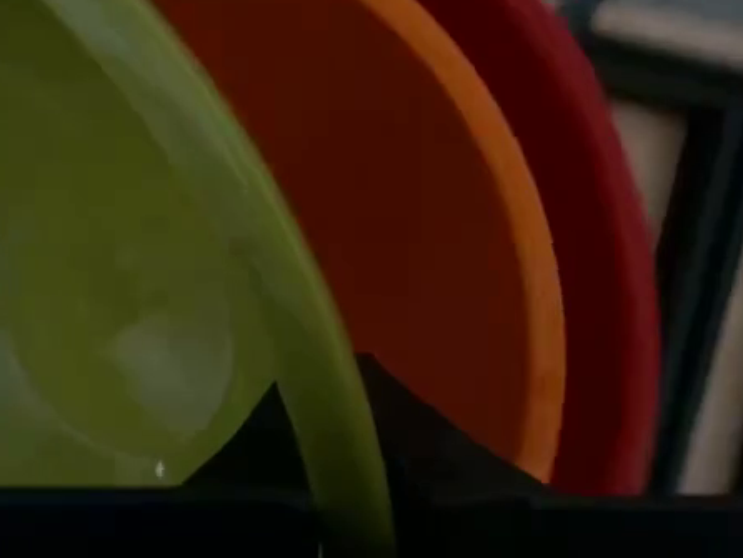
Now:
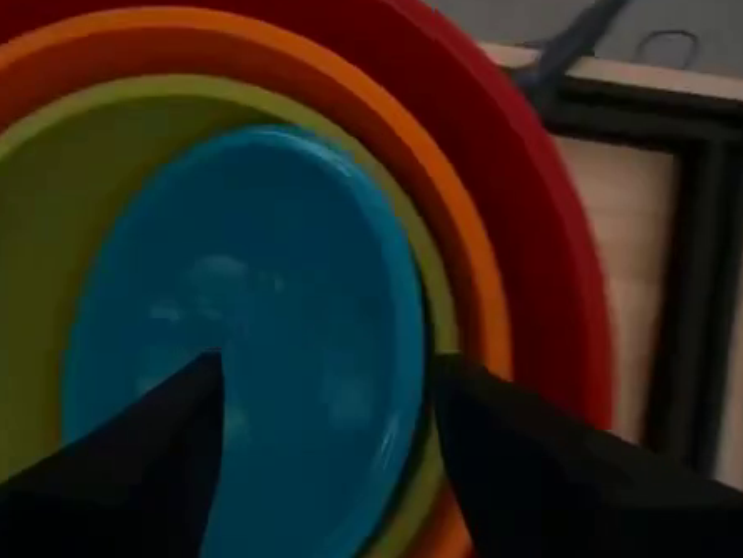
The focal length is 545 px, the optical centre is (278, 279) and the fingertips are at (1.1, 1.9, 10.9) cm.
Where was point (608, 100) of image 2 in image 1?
[625, 54]
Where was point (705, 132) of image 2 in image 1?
[723, 100]
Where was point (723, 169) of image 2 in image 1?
[738, 146]
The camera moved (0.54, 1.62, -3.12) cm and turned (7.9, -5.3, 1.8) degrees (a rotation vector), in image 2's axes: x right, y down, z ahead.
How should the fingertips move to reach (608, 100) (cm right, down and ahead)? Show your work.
In image 1: (625, 54)
Lens distortion: small
With the camera's turn undone = (625, 54) rotated by (-7.9, 5.3, -1.8) degrees = (675, 115)
Disparity in x = 675 - 608 = 67 px
Pixels from centre = 675 - 278 = 397 px
Depth = (focal length * move right - pixels from centre * move ahead) / disparity = (545 * 0.54 - 397 * (-3.12)) / 67 = (294.3 - (-1238.64)) / 67 = 1532.94 / 67 = 22.9 cm
Right of the camera ≈ 14.1 cm
Down from the camera ≈ -7.6 cm
From the fingertips = (right, down, depth) - fingertips = (14.1, -7.6, 22.9) - (1.1, 1.9, 10.9) = (13.0, -9.5, 12.0) cm
Is that point where the fingertips would close? no
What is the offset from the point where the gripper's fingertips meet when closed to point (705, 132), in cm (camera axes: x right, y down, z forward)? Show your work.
In image 1: (723, 100)
Lens distortion: small
With the camera's turn undone = (723, 100) rotated by (-7.9, 5.3, -1.8) degrees = (789, 154)
Disparity in x = 789 - 705 = 84 px
Pixels from centre = 789 - 278 = 511 px
Depth = (focal length * move right - pixels from centre * move ahead) / disparity = (545 * 0.54 - 511 * (-3.12)) / 84 = (294.3 - (-1594.32)) / 84 = 1888.62 / 84 = 22.5 cm
Right of the camera ≈ 17.9 cm
Down from the camera ≈ -6.1 cm
From the fingertips = (right, down, depth) - fingertips = (17.9, -6.1, 22.5) - (1.1, 1.9, 10.9) = (16.8, -8.0, 11.6) cm
Is that point where the fingertips would close? no
